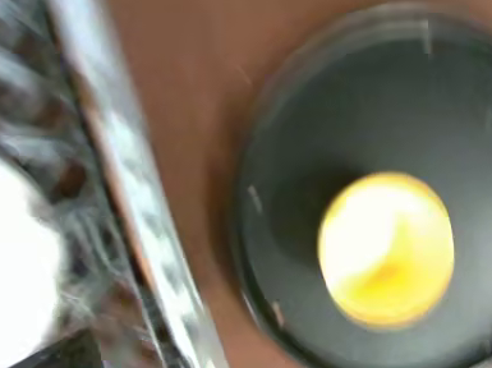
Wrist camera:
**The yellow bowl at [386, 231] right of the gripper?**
Yes.

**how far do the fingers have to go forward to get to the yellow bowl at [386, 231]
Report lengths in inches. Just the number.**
10.6

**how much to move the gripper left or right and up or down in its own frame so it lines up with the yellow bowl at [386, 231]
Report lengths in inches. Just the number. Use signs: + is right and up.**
[3.0, -4.9]

